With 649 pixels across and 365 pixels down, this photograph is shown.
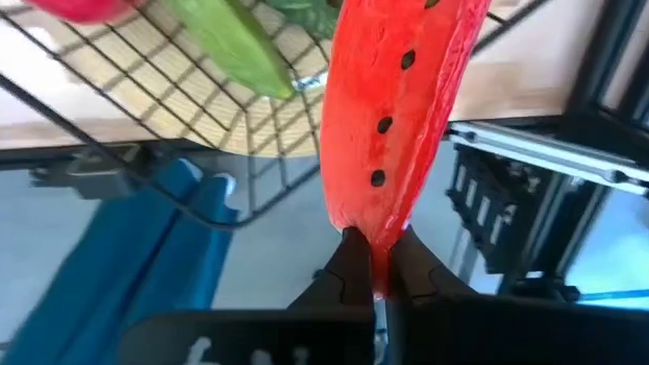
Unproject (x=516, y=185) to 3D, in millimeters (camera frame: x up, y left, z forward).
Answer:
(-3, -235, 404)

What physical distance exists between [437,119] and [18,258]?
1783 millimetres

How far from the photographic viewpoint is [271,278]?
5.179ft

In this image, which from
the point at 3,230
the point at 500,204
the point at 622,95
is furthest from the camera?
the point at 3,230

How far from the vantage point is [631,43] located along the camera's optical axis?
0.937 ft

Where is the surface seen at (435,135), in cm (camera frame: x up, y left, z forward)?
(1.2, -2.7, 8.1)

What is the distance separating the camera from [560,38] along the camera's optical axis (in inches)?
11.30

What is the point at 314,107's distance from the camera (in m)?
0.308

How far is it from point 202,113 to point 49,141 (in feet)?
0.485

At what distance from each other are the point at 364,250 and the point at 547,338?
0.053 metres

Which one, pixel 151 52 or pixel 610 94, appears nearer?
pixel 151 52

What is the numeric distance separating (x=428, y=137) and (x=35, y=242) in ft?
5.494

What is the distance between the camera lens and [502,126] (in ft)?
1.086

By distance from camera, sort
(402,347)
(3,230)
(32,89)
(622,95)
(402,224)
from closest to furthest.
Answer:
(402,347) < (402,224) < (32,89) < (622,95) < (3,230)

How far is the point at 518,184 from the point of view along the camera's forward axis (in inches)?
15.74

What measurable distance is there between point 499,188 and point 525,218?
4.7 cm

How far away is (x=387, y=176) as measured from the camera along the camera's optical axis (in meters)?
0.091

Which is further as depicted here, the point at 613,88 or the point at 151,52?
the point at 613,88

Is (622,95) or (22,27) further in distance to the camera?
(622,95)

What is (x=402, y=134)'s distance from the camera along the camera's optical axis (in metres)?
0.086

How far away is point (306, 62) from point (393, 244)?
236 mm

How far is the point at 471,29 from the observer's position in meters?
0.074

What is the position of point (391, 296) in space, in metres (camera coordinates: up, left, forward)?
(-0.026, -0.015, 0.076)
